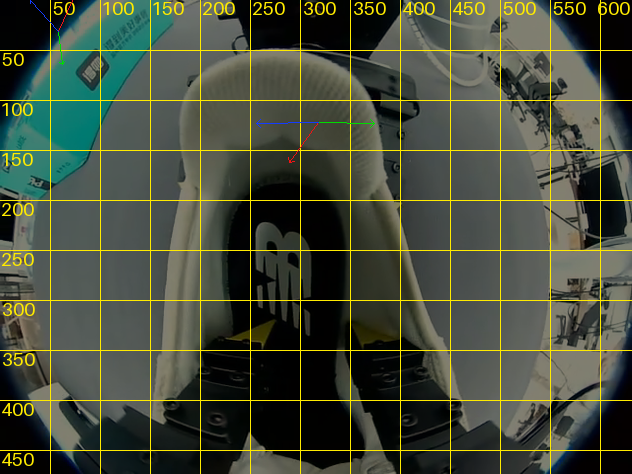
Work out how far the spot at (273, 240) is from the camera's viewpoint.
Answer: 4.0 inches.
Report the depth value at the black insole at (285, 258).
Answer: 4.0 inches.
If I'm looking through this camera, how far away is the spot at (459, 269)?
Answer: 5.9 inches.
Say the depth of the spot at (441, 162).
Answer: 6.2 inches.
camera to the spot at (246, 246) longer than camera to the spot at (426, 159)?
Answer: Nope.
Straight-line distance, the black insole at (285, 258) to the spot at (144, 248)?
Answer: 5.1 inches.
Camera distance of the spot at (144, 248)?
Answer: 5.1 inches.
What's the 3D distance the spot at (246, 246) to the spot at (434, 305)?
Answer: 5.8 inches.
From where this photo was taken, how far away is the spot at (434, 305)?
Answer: 5.7 inches.
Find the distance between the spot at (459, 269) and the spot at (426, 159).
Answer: 4.0 inches.
